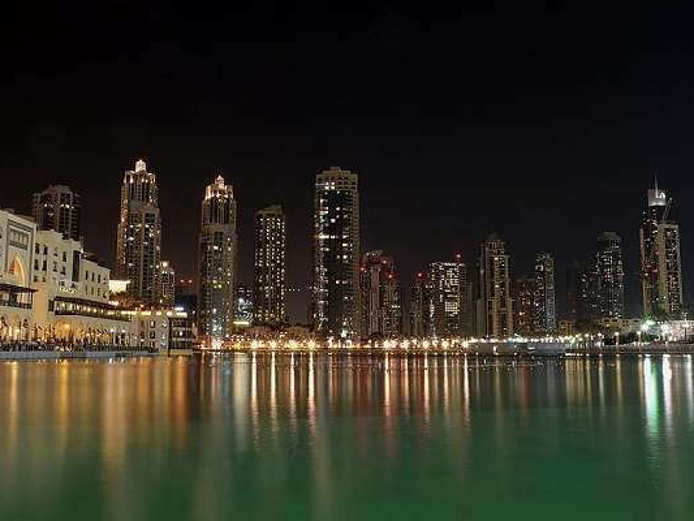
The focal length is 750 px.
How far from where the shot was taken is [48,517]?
904 cm

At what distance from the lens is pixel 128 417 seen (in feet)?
65.1

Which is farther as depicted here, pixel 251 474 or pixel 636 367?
pixel 636 367

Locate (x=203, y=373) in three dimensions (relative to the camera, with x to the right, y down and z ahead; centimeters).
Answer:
(-1025, 807, 5354)

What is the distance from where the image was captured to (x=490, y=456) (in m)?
13.8

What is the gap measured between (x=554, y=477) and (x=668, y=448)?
4339 millimetres

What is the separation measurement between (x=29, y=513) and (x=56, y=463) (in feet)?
11.9

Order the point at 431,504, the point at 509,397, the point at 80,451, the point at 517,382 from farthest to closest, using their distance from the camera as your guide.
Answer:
1. the point at 517,382
2. the point at 509,397
3. the point at 80,451
4. the point at 431,504

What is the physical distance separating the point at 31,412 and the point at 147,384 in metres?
14.6

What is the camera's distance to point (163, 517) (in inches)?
357

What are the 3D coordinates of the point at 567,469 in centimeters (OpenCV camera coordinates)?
(366, 348, 1245)

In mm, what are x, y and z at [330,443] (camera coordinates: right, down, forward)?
(-346, 3743, 15303)

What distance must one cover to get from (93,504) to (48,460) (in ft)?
12.2

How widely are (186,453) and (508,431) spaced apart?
768cm

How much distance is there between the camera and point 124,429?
1728 centimetres

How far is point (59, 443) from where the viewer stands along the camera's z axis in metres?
14.9

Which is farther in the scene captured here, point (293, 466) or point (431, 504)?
point (293, 466)

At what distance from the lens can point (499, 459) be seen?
1349 centimetres

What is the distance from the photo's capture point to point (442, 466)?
12.6 m

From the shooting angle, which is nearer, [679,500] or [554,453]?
[679,500]

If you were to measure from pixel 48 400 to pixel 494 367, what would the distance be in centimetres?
4882

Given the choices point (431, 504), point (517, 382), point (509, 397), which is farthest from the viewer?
point (517, 382)

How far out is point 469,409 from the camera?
23.1 meters
